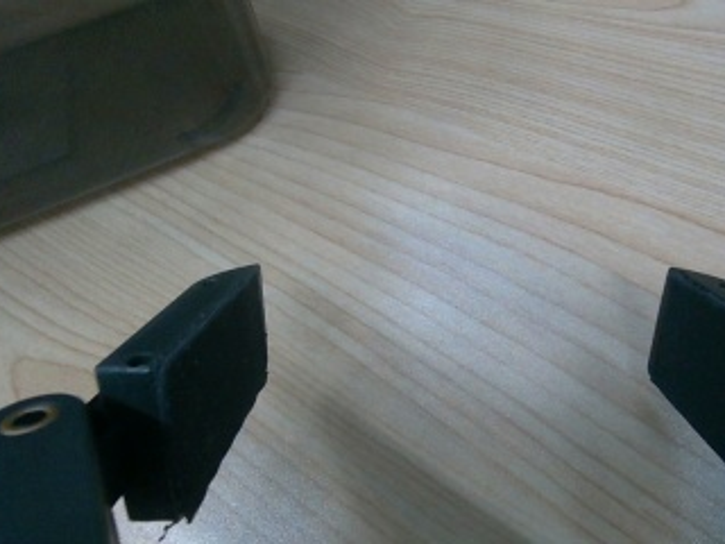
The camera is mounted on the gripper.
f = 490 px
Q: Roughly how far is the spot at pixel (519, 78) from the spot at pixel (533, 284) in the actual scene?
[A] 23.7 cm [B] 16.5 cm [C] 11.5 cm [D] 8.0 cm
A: [D] 8.0 cm
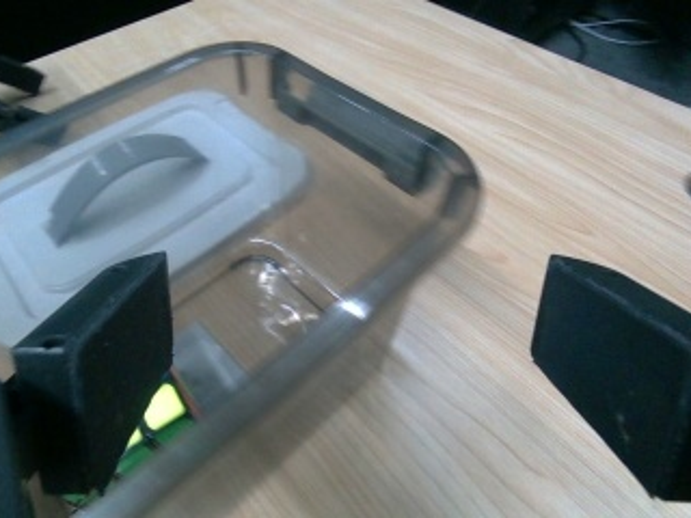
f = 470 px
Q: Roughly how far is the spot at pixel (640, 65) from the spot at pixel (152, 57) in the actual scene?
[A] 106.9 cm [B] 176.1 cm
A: [B] 176.1 cm
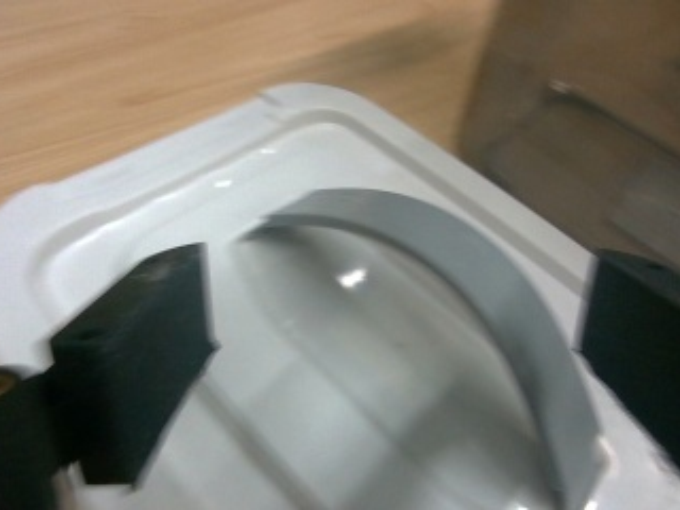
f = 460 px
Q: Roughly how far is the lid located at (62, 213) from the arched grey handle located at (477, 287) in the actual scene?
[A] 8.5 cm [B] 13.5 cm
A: [B] 13.5 cm
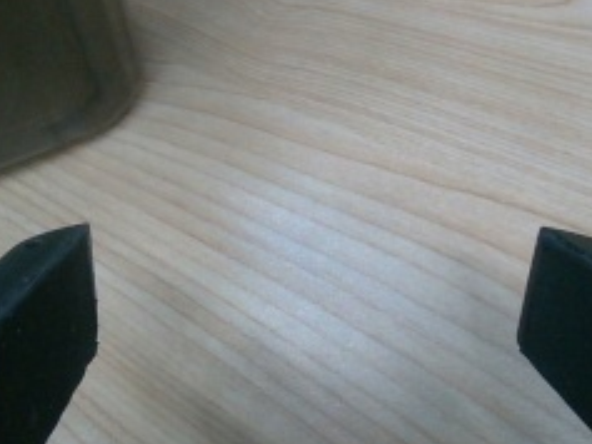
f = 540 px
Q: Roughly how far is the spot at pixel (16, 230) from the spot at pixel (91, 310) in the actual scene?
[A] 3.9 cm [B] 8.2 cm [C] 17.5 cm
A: [B] 8.2 cm
